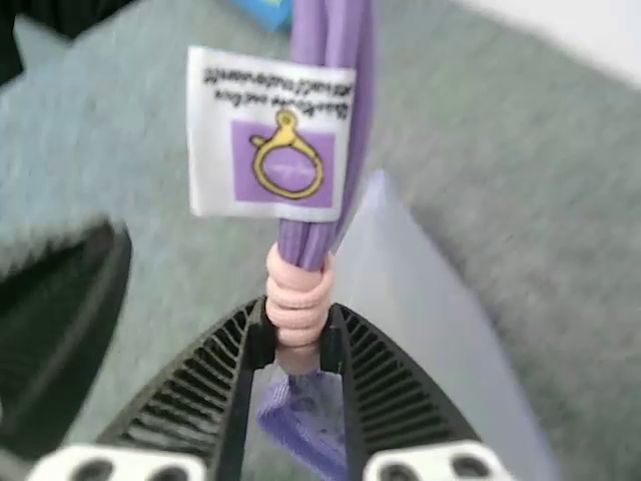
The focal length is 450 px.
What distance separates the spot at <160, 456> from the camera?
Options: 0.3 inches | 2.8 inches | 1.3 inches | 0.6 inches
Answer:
2.8 inches
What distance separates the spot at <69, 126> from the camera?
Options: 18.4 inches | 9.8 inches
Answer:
18.4 inches
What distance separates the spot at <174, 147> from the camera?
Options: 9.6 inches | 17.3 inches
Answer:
17.3 inches
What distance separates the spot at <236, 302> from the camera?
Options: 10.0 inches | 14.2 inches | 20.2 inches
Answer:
14.2 inches
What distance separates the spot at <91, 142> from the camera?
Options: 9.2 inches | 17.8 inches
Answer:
17.8 inches
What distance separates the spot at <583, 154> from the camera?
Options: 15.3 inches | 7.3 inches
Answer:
15.3 inches
